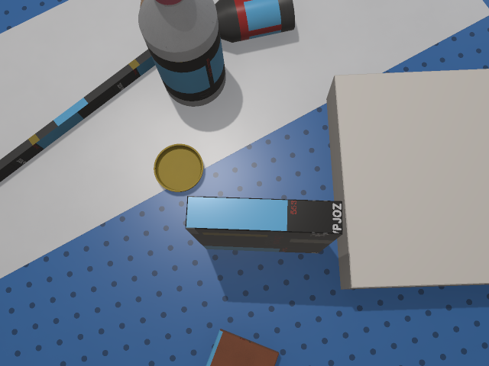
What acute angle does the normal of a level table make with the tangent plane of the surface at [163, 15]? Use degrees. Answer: 32
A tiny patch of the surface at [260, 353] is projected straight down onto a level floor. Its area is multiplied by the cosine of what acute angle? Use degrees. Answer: 0
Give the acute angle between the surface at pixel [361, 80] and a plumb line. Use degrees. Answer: 90
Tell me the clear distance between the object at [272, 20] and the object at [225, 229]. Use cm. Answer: 19.9
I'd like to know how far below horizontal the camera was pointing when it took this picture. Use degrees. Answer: 76
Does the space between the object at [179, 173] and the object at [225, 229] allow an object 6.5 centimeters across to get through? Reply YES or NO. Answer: NO
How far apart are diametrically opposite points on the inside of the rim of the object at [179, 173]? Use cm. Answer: 4.9
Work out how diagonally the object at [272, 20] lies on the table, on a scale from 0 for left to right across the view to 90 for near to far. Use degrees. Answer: 12
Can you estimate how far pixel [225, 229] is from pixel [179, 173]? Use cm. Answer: 17.8
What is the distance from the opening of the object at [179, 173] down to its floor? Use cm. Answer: 0.7
